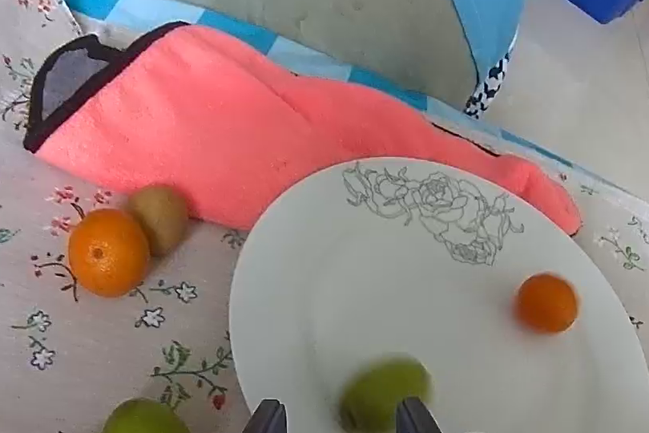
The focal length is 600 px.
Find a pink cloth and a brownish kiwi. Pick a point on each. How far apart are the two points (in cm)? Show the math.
Pink cloth: at (216, 131), depth ≈ 26.6 cm
Brownish kiwi: at (160, 220), depth ≈ 23.5 cm
Gap across the image ≈ 4.6 cm
Depth gap = 26.6 - 23.5 = 3.1 cm
Total distance = √(gap across the image² + depth gap²) = √(4.6² + 3.1²) = 5.5 cm
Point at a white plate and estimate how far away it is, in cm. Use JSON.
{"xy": [531, 390], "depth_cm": 25.8}
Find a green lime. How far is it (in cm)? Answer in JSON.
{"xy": [140, 432], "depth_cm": 17.6}
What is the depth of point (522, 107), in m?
1.085
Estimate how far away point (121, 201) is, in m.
0.258
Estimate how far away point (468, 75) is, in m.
0.396
